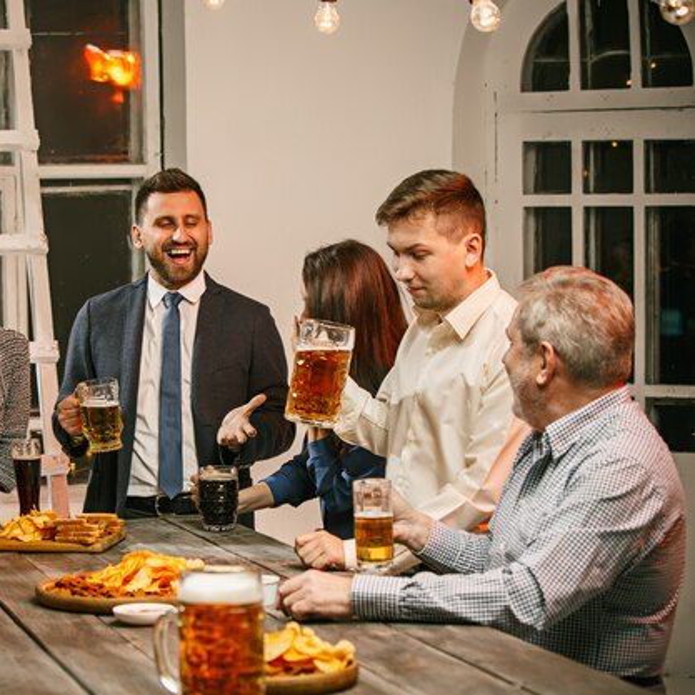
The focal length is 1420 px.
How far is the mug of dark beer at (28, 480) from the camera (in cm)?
388.7
